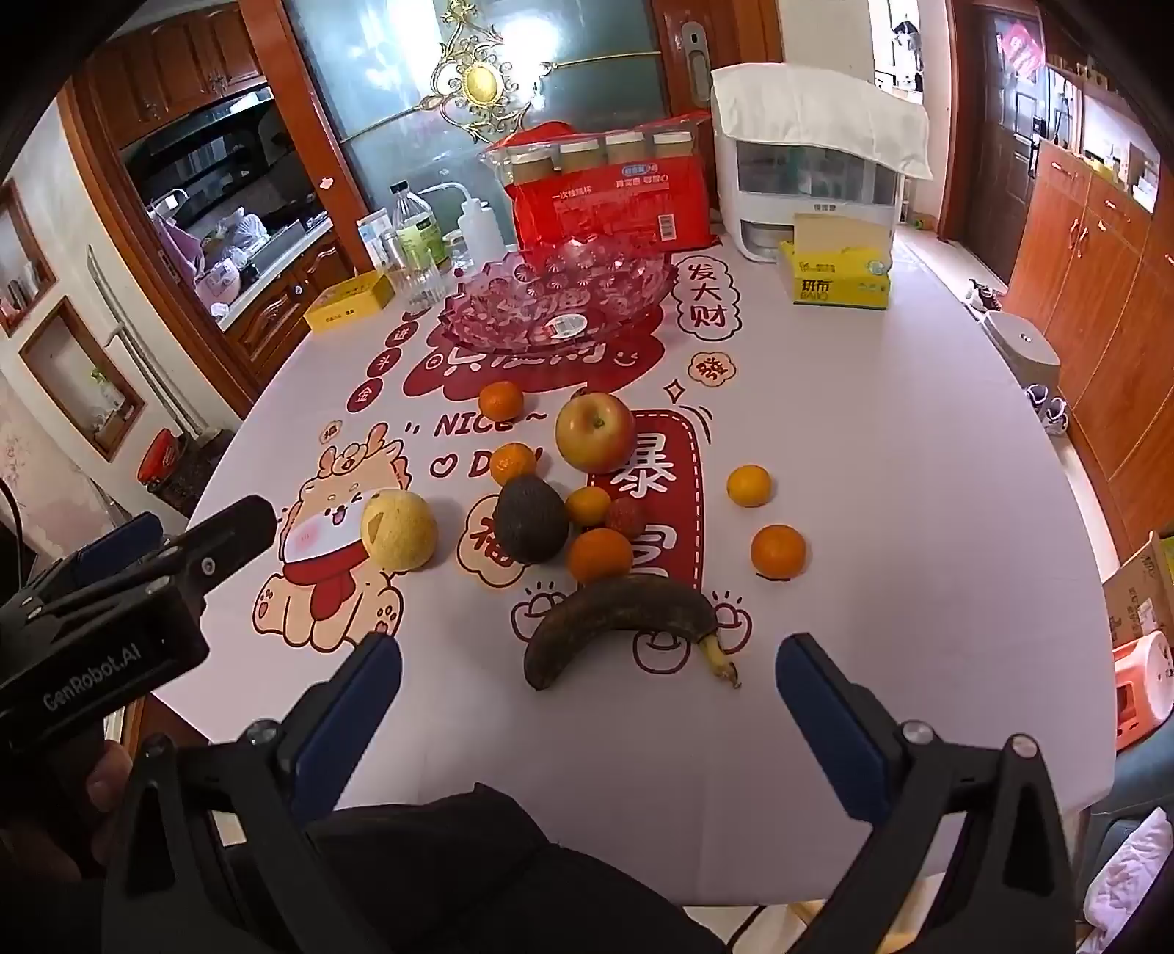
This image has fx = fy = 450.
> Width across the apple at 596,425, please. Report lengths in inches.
2.5in
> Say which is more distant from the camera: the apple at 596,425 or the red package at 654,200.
the red package
